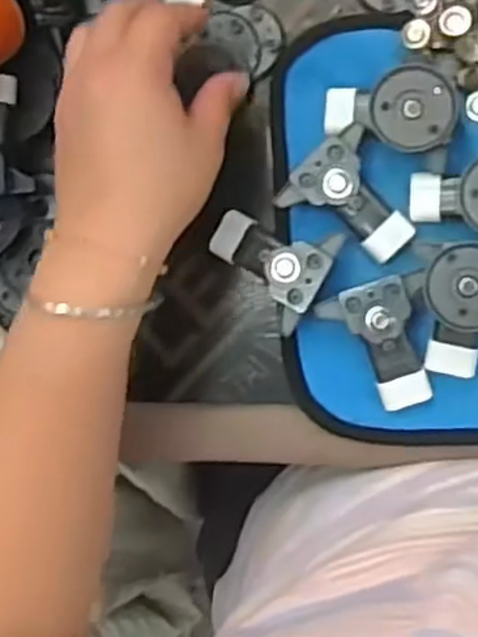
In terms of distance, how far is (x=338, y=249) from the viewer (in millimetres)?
399

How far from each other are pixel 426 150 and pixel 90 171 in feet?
0.537

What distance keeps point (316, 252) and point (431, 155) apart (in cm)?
7.5

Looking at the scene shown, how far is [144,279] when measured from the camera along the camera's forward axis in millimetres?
342

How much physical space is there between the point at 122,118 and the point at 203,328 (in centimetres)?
13.9

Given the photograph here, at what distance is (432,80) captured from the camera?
1.245 ft

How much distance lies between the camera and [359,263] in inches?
15.89

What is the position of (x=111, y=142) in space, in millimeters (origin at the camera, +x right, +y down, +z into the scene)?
(-53, -74, 334)

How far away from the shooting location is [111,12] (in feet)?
1.176

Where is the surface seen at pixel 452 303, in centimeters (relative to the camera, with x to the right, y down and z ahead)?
(10.3, -0.8, 38.1)

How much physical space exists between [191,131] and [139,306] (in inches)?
3.12

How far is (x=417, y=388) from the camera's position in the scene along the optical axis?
40.1 centimetres

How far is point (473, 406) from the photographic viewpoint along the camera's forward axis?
0.398 m

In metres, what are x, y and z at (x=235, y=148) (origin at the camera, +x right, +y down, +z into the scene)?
(-0.002, -0.092, 0.424)

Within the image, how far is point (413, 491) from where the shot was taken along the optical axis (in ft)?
1.309

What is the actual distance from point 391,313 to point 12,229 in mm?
214

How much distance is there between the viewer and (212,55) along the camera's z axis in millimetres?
421
